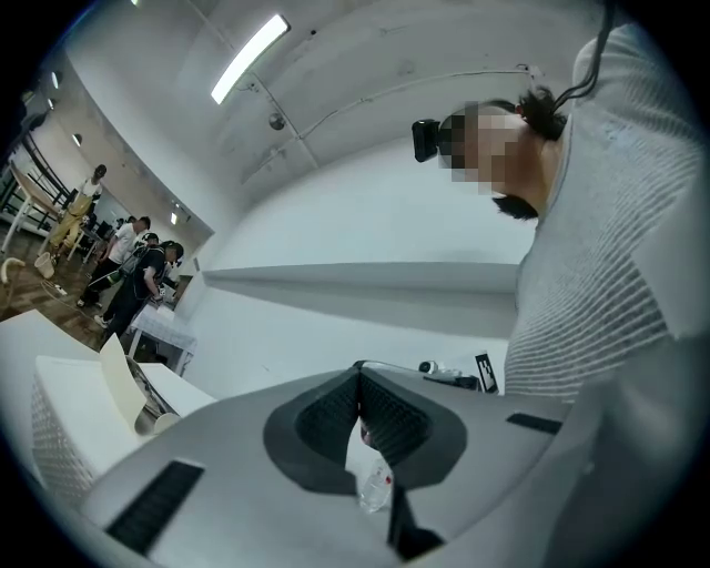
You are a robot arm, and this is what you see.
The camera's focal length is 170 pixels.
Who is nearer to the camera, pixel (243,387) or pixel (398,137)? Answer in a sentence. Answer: Looking at pixel (243,387) and pixel (398,137), the camera sits closer to pixel (243,387).
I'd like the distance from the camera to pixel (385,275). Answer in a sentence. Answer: In camera coordinates, pixel (385,275) has a depth of 58.0 centimeters.
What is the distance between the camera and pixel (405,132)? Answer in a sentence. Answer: In this image, the depth of pixel (405,132) is roughly 125.9 centimeters.
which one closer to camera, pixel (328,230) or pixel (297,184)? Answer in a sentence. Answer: Of pixel (328,230) and pixel (297,184), nearest the camera position is pixel (328,230).
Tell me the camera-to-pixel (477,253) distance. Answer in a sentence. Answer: The distance from the camera to pixel (477,253) is 39.5 centimeters.
